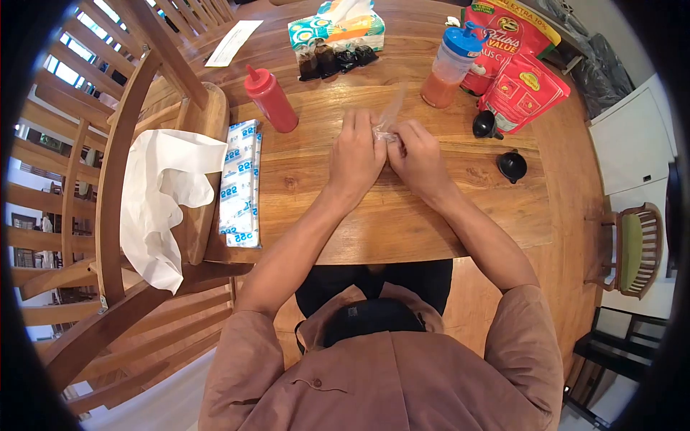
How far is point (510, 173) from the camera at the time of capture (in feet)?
1.135

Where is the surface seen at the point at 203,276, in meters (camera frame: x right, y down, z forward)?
(-0.300, 0.134, 0.383)

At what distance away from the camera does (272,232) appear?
379 mm

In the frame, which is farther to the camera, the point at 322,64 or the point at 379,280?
the point at 379,280

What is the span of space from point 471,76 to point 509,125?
0.123m

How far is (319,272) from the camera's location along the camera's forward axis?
564mm

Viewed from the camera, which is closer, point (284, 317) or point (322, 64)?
point (322, 64)

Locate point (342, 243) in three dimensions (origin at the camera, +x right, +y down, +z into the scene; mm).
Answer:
(-6, 49, 363)

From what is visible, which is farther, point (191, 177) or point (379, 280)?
point (379, 280)

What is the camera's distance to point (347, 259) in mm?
359

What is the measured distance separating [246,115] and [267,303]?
14.72 inches

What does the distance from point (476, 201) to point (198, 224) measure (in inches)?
19.68

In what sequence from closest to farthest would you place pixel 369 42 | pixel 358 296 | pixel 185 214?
pixel 185 214
pixel 369 42
pixel 358 296

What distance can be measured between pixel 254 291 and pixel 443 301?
19.26 inches

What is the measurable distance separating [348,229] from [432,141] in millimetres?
192

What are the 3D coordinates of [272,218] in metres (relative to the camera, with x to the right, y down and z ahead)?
(-0.130, 0.009, 0.378)

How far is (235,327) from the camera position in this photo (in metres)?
0.251

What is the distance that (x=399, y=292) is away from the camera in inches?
18.74

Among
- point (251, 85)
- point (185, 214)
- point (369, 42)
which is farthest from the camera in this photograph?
point (369, 42)

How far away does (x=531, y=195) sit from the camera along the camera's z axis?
34.2 centimetres

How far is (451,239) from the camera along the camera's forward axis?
1.121 feet

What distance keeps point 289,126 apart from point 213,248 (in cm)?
28.1

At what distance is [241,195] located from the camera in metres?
0.352
